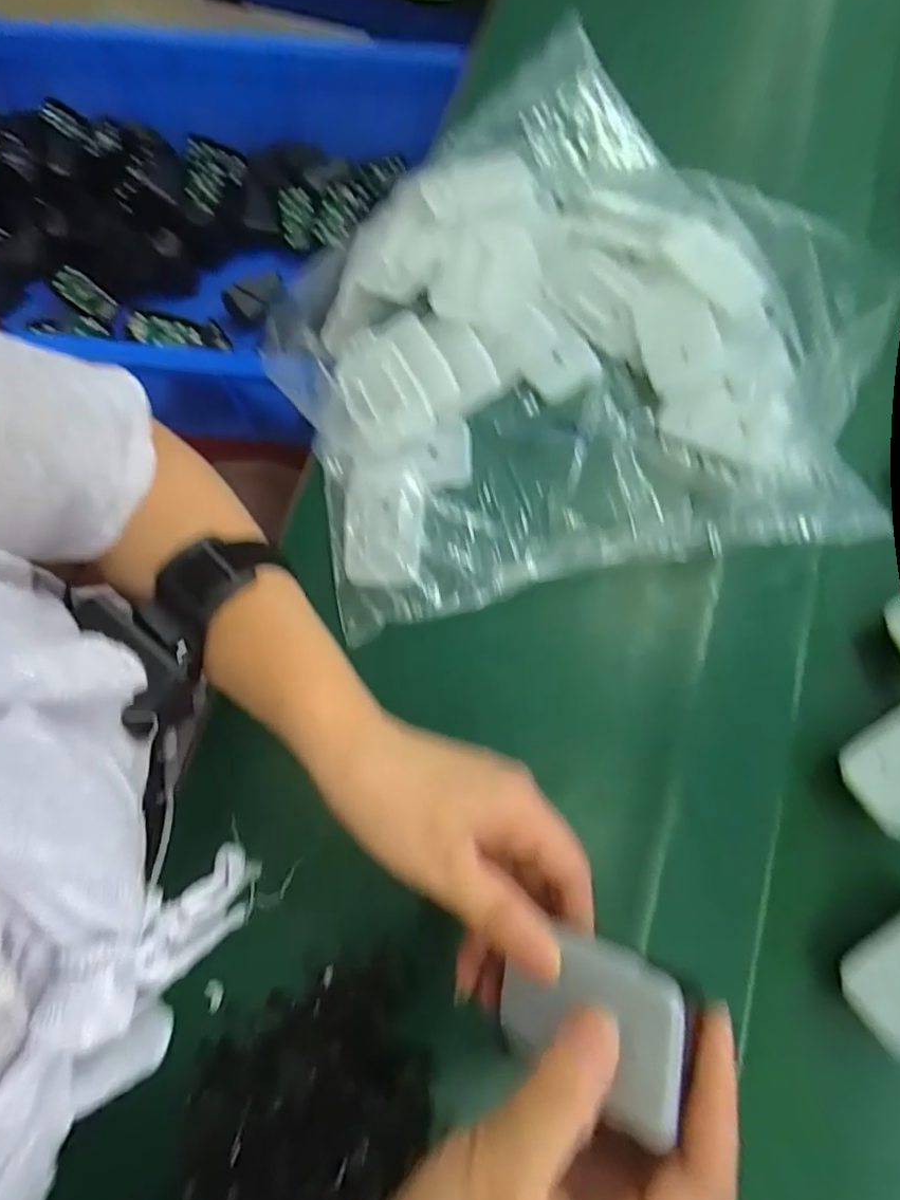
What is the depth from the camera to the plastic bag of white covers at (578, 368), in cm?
35.0
